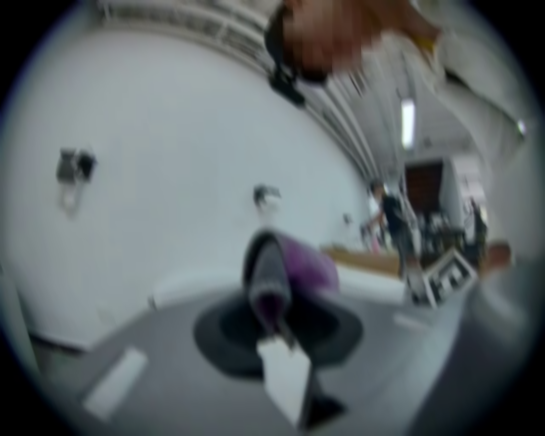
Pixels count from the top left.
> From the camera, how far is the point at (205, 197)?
About 66 cm.
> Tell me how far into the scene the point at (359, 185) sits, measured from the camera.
308 cm or so.
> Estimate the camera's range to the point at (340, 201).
Roughly 192 cm.
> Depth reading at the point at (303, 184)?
About 126 cm from the camera.
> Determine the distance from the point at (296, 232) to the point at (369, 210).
approx 422 cm
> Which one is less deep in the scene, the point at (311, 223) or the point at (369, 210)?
Pretty sure it's the point at (311, 223).
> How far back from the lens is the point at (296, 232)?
Around 115 cm.
